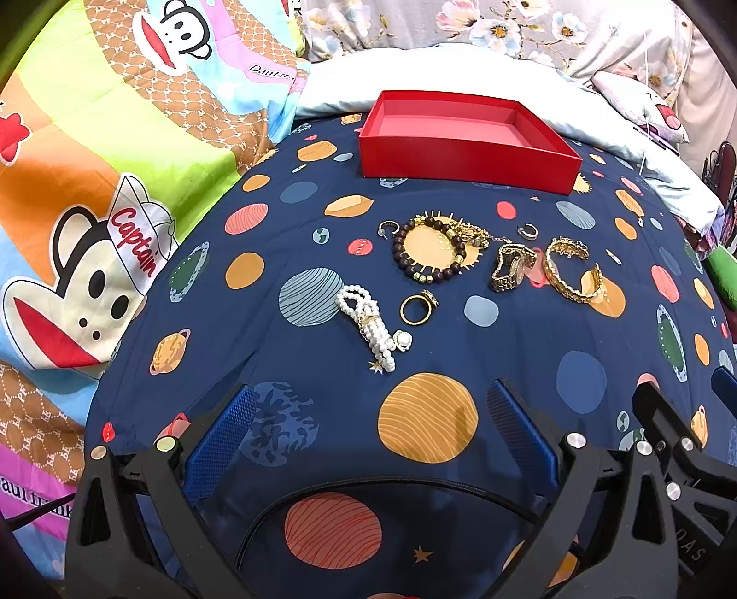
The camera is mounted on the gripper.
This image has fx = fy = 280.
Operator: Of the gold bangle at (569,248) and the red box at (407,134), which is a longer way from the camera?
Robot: As for the gold bangle at (569,248) and the red box at (407,134), the farther away is the red box.
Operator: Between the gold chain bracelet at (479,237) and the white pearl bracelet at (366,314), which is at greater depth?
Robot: Between the gold chain bracelet at (479,237) and the white pearl bracelet at (366,314), the more distant from the lens is the gold chain bracelet.
